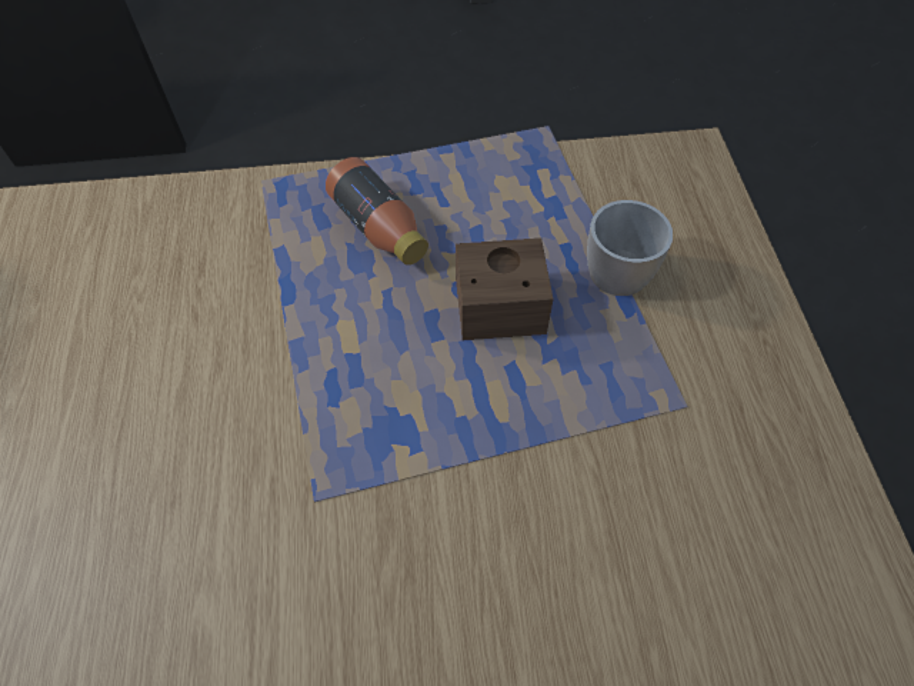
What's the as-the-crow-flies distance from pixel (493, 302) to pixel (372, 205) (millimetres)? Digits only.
159
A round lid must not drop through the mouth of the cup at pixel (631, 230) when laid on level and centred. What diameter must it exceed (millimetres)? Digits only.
65
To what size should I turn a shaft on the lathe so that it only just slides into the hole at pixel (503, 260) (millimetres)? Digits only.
29
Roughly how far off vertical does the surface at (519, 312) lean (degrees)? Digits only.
0
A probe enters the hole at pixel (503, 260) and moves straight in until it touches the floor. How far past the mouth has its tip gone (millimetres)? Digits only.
9
